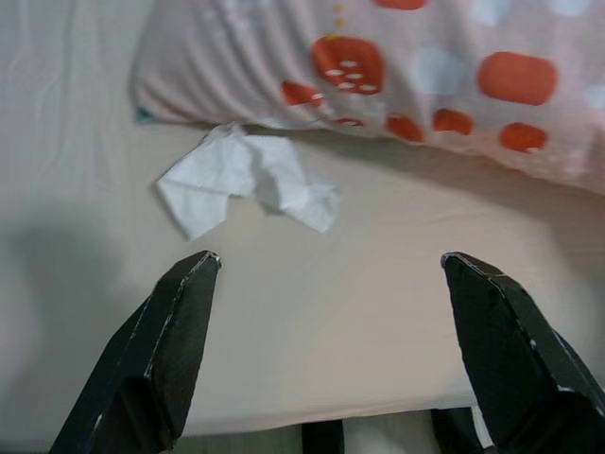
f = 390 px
Looking at this photo, what's the depth of the point at x=379, y=63?
(A) 0.029 meters
(B) 0.222 meters
(C) 0.058 meters
(D) 0.113 meters
(B)

Now determine: the point at x=569, y=25 or the point at x=216, y=137, which is farther from the camera?
(A) the point at x=569, y=25
(B) the point at x=216, y=137
(B)

Along the viewing direction, how far away is the point at x=356, y=253?
(A) 0.143 meters
(B) 0.299 meters
(B)

I'd like the distance from the camera to the point at x=140, y=285.
(A) 0.303 meters
(B) 0.187 meters
(C) 0.116 meters
(D) 0.490 meters
(A)

For this image, determine the depth of the point at x=76, y=144.
(A) 0.330 meters
(B) 0.502 meters
(A)

Check: the point at x=179, y=265 nearer than 0.05 meters to camera?
(A) No
(B) Yes
(A)

